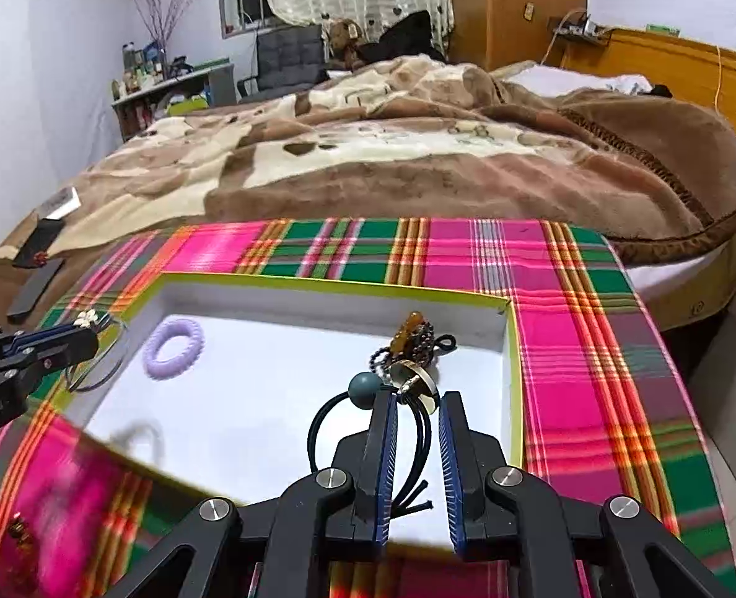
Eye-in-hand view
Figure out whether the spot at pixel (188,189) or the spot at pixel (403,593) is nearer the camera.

The spot at pixel (403,593).

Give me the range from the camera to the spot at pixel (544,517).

58 mm.

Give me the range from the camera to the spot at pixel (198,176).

722 mm.

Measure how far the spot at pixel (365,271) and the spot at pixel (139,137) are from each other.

1346 mm.

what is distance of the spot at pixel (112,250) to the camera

416 mm.

